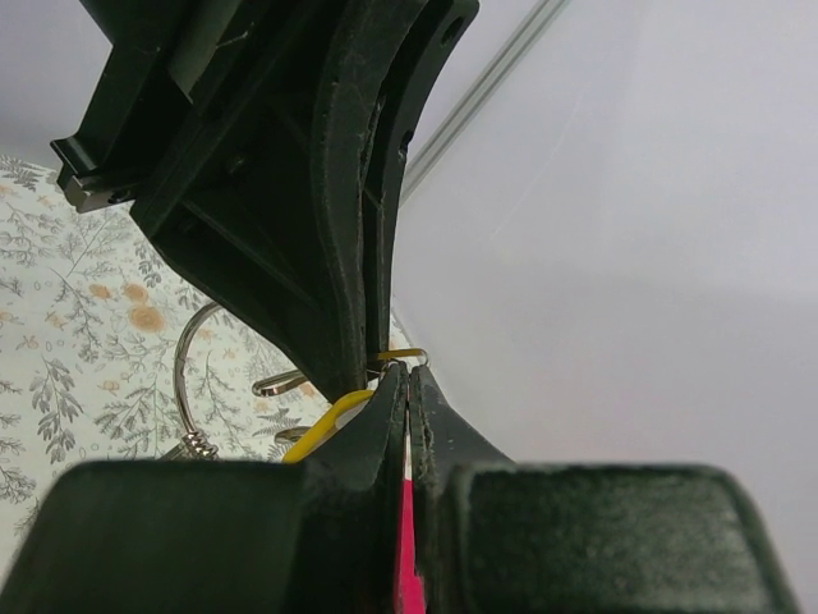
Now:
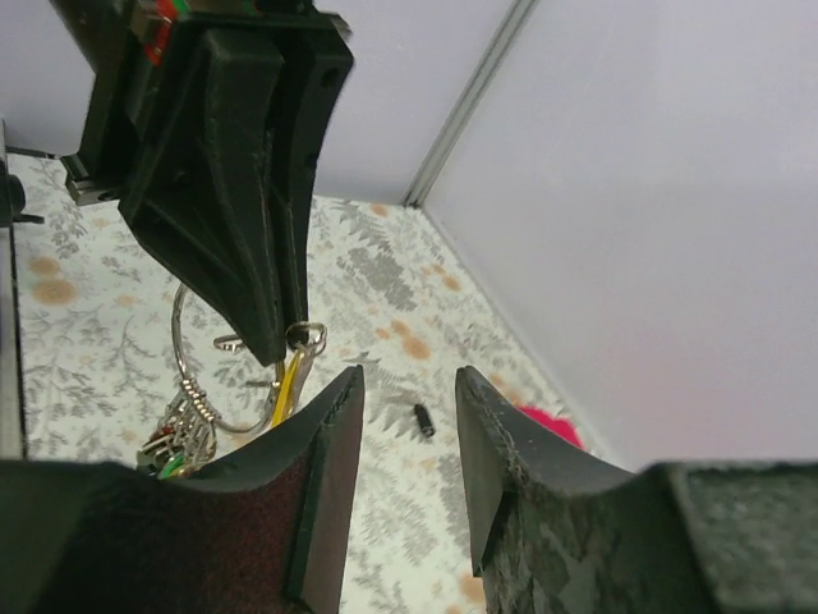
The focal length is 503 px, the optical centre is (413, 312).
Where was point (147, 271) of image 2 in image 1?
[33, 285]
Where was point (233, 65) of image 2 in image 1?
moved
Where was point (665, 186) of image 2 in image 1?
[613, 272]
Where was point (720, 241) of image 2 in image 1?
[662, 334]
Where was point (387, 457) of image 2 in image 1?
hidden
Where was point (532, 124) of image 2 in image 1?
[487, 192]
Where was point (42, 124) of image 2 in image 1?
out of view
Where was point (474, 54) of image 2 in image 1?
[438, 114]
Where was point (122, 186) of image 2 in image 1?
moved
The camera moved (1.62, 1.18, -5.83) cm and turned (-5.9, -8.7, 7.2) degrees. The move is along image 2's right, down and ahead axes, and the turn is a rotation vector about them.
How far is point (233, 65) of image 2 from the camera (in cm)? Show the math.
Match in image 1: it moved, so can't triangulate
Depth by eye ~ 13.7 cm
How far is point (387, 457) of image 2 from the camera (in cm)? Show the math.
Match in image 1: hidden, so can't triangulate
Depth by eye ~ 58.1 cm
